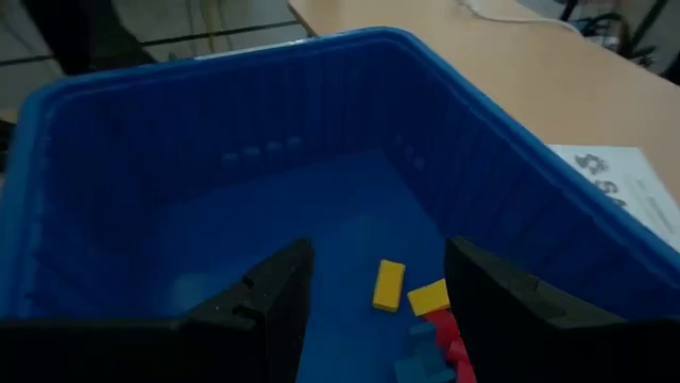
When you look at this picture and think about how far things are from the camera, which would you say is nearer, the point at (x=60, y=312) or the point at (x=360, y=18)?
A) the point at (x=360, y=18)
B) the point at (x=60, y=312)
Answer: B
When you look at this picture and think about how far things are from the camera, which would you say is nearer, the point at (x=189, y=49) or the point at (x=556, y=143)?
A) the point at (x=189, y=49)
B) the point at (x=556, y=143)
Answer: B
When you look at this picture and think about how far things are from the camera, which would you say is nearer, the point at (x=28, y=116) or the point at (x=50, y=233)?
A) the point at (x=28, y=116)
B) the point at (x=50, y=233)
Answer: B
How far away does the point at (x=376, y=57) sit from the point where this was shot?
A) 700 millimetres
B) 479 millimetres
Answer: B
